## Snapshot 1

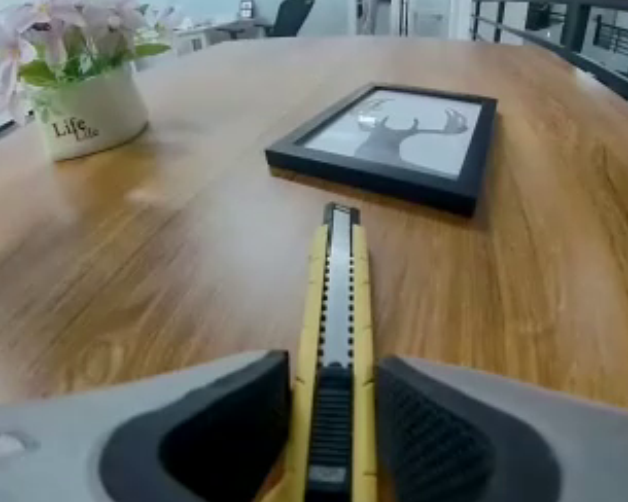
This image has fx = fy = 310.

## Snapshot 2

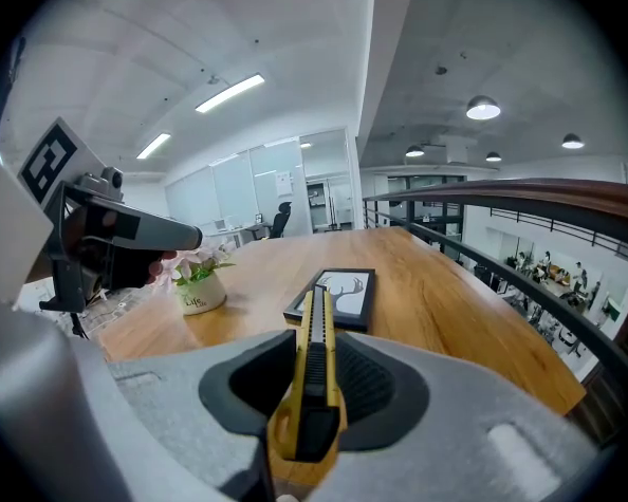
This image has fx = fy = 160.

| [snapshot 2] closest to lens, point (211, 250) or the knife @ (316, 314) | knife @ (316, 314) |
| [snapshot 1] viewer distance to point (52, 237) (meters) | 0.19 |
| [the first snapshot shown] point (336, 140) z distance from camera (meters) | 0.23 |
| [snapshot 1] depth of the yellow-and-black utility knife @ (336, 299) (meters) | 0.13 |
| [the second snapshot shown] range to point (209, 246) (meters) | 0.31 |
